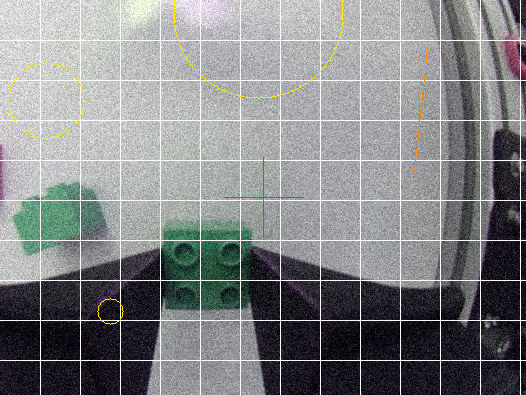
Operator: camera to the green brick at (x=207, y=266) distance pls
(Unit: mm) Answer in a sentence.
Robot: The depth of the green brick at (x=207, y=266) is 98 mm.
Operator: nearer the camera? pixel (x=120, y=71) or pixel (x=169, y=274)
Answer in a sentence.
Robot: Between pixel (x=120, y=71) and pixel (x=169, y=274), the lens is nearest to pixel (x=169, y=274).
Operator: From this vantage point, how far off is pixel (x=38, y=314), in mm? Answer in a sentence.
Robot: The depth at pixel (x=38, y=314) is 31 mm.
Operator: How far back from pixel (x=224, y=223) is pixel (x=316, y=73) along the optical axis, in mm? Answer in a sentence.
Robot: Behind pixel (x=224, y=223), at a greater camera distance, sits pixel (x=316, y=73), by 39 mm.
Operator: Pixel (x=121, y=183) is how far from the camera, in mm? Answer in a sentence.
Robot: Pixel (x=121, y=183) has a depth from the camera of 130 mm.
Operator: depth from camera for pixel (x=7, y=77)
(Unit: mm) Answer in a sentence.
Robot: The camera sees pixel (x=7, y=77) at a depth of 110 mm.
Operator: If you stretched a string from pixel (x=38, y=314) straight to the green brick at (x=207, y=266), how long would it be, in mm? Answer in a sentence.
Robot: Measured point to point, pixel (x=38, y=314) and the green brick at (x=207, y=266) are 68 mm apart.
